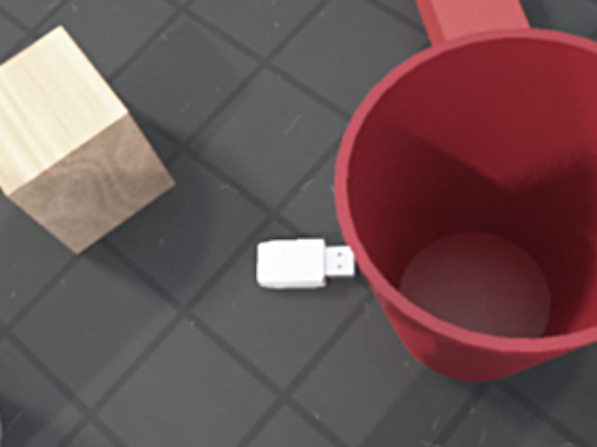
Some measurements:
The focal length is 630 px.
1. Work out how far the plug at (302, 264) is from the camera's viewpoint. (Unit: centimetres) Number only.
26
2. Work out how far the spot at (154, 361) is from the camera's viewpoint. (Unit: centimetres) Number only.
26
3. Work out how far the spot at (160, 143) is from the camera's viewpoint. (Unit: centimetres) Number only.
30
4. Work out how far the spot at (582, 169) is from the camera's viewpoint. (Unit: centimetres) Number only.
20
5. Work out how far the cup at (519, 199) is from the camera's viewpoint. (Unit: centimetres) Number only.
23
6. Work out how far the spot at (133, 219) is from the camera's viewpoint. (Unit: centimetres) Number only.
29
